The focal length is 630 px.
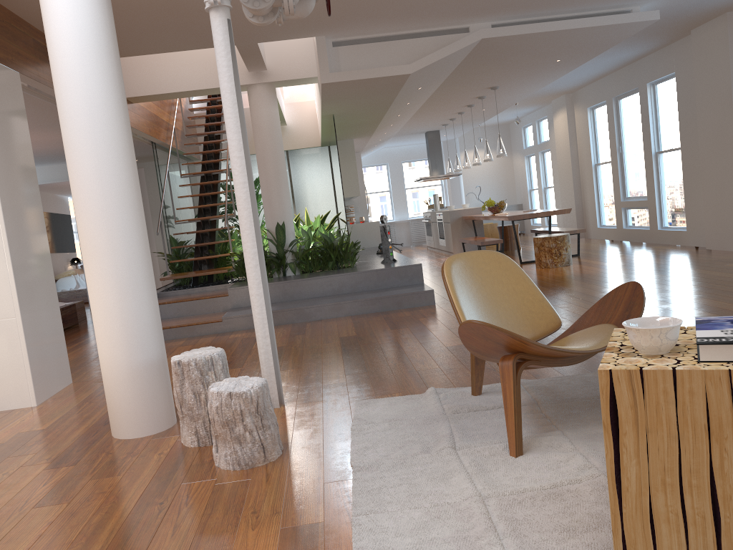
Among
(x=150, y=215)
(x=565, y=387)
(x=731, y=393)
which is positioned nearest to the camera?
(x=731, y=393)

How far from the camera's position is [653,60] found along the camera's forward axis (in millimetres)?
8918

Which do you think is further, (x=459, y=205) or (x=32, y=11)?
(x=459, y=205)

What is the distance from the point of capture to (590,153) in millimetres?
11349

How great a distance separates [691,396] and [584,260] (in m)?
7.28

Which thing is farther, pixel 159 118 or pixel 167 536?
pixel 159 118

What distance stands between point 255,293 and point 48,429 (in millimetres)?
1439

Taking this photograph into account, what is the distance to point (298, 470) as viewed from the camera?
8.33ft

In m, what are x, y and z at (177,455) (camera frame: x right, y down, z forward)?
(-0.86, 0.82, 2.88)

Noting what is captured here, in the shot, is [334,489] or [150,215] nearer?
[334,489]

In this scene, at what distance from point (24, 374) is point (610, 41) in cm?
655

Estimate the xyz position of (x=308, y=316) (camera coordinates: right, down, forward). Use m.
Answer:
(-0.56, 0.40, 6.22)

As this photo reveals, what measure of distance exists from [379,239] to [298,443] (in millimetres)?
8426

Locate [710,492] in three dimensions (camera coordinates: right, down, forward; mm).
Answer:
(839, 530, 1549)

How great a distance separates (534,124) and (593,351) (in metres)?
12.4

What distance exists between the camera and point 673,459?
1576 millimetres

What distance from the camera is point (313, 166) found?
11.6m

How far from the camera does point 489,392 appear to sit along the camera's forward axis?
324cm

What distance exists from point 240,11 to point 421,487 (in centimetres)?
422

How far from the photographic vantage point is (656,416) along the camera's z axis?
1.58 m

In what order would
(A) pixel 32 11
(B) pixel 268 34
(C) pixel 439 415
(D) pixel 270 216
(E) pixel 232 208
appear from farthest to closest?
(E) pixel 232 208
(D) pixel 270 216
(B) pixel 268 34
(A) pixel 32 11
(C) pixel 439 415

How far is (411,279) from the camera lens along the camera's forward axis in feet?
22.5

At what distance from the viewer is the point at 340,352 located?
4.63 m
